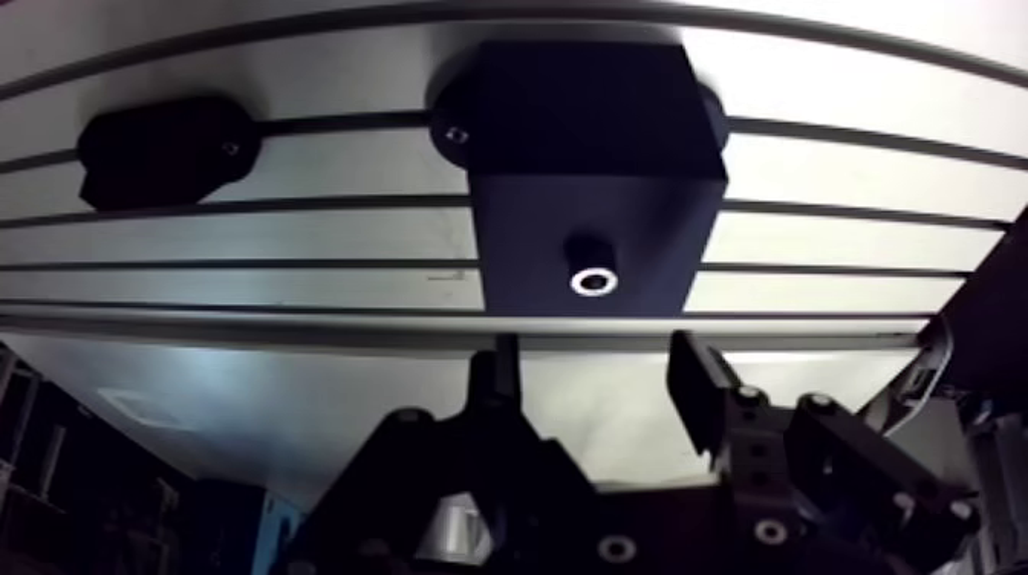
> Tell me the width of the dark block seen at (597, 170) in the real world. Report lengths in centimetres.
I'd say 7.3 centimetres.
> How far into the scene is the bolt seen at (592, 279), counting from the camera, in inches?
The depth is 7.4 inches.
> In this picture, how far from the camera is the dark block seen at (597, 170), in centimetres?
The dark block seen at (597, 170) sits about 15.8 centimetres away.
